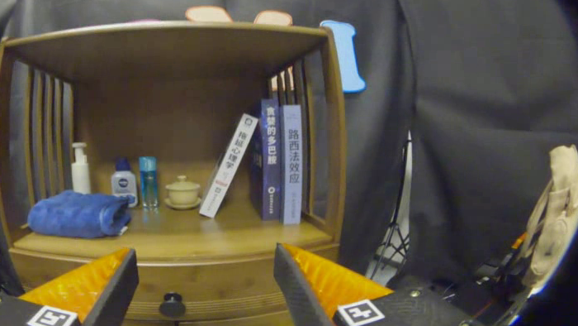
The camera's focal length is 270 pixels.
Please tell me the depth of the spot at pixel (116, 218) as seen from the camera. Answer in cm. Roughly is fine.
40 centimeters.
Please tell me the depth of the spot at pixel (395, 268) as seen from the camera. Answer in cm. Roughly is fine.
132 centimeters.
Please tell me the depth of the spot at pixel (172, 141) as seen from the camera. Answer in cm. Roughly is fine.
65 centimeters.
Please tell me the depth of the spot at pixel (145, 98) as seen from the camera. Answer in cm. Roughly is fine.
61 centimeters.
